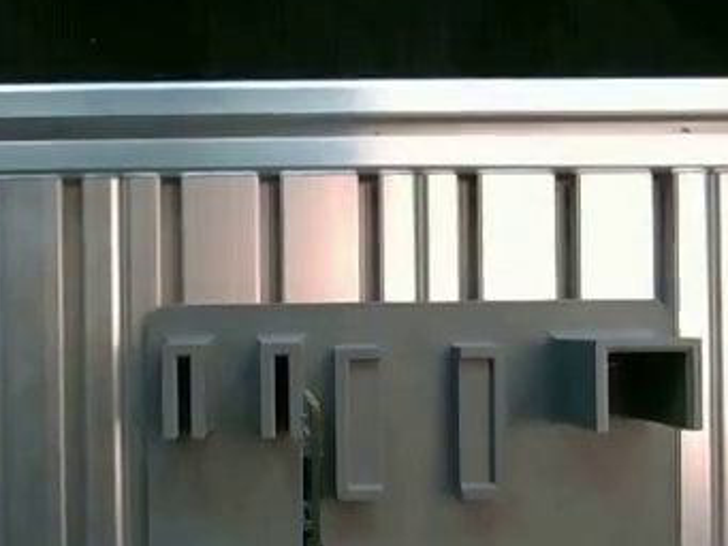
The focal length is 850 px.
What's the depth of the spot at (86, 265) in this frame? In mm, please. A rough figure will do. Say it as you would aloud.
=> three hundred twenty-six millimetres
Depth to the spot at (396, 167), please. In mm, please. A rough figure will do. Say it as you would aloud.
=> three hundred forty-five millimetres
Is the camera more than 100 millimetres away from the spot at (131, 538)?
=> yes
Please report the distance between the lens and the spot at (139, 231). In mm, please. A rough figure will do. Say it as you would aloud.
=> three hundred thirty millimetres
Which one's further back, the spot at (539, 18) or the spot at (381, 461)?
=> the spot at (539, 18)
Estimate the true distance between the spot at (396, 167) and the spot at (131, 538). In mm, please. A rough figure will do. Say it as you would aloud.
=> one hundred eighty-two millimetres
Need depth of the spot at (521, 20) from the camera. In mm, please. A rough figure will do. Say it as you would aloud.
=> one thousand one hundred fifty-five millimetres
